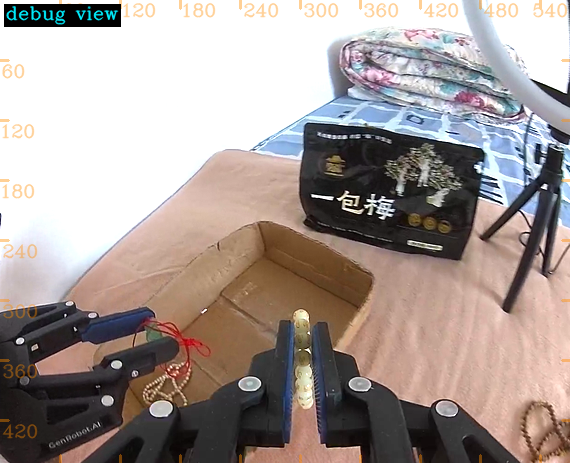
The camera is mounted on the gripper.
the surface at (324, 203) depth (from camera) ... 38 centimeters
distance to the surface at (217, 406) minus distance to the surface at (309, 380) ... -5 centimeters
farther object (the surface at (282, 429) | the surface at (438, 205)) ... the surface at (438, 205)
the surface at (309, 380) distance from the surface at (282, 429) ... 5 centimeters
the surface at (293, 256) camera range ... 33 centimeters
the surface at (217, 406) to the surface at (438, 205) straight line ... 33 centimeters
